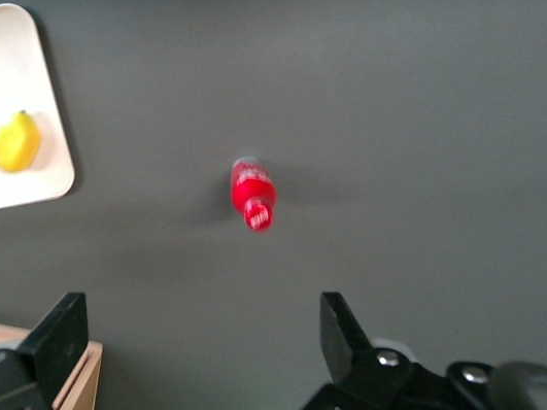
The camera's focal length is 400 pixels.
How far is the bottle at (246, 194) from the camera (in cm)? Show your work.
Physical span: about 4.9 cm
Opposite edges: (231, 194), (275, 194)
Span in the image = 275 - 231 = 44 px
Depth = focal length * physical span / span in the image = 400 * 4.9 / 44 = 44.5 cm
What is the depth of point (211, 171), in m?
0.559
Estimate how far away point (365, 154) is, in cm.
55.7
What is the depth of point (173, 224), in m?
0.572
